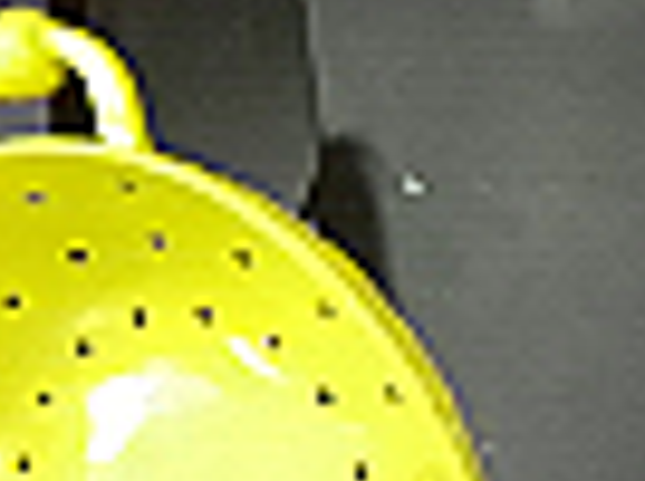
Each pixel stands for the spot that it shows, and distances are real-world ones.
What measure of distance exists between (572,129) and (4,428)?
330 mm

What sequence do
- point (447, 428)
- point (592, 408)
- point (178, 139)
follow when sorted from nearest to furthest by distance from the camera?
point (447, 428), point (592, 408), point (178, 139)

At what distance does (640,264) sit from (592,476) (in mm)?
99

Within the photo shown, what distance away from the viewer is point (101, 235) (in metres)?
0.146

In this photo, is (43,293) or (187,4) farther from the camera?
(187,4)

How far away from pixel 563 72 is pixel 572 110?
20 millimetres

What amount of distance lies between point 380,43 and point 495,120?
7.8 cm

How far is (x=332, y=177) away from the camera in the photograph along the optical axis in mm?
470

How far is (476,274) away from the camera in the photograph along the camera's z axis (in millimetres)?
436

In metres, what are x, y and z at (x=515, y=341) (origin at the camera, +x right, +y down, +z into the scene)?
(0.093, 0.048, 0.426)

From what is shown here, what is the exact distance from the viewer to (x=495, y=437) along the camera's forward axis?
0.429 m

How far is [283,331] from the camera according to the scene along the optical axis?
14.5 centimetres

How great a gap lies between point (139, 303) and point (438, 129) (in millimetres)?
318

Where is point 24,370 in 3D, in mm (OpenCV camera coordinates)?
(-52, 23, 155)

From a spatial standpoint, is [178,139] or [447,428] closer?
[447,428]

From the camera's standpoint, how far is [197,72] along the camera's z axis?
564mm

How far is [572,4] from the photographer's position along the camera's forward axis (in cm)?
42.1

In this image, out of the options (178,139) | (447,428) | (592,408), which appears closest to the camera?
(447,428)

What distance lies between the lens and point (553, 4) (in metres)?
0.424

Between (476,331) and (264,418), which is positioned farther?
(476,331)

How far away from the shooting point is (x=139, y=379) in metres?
0.155

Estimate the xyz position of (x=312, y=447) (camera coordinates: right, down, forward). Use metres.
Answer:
(-0.002, 0.034, 0.147)

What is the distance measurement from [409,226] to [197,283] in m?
0.312
